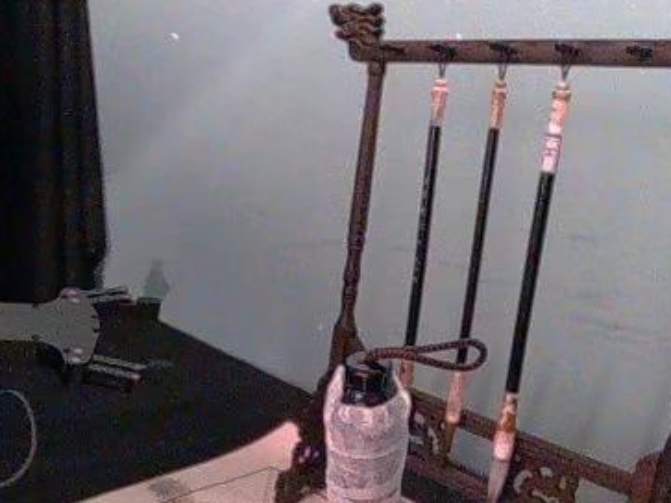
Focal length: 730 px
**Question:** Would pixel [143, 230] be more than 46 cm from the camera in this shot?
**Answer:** Yes.

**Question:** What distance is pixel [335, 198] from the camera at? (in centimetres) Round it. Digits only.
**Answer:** 74

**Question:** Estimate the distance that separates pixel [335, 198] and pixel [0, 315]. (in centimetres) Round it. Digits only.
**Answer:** 35

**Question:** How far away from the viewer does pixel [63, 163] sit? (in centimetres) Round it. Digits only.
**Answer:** 107

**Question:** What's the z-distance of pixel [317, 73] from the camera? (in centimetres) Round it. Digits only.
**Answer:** 75

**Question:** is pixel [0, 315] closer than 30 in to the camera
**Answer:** Yes.

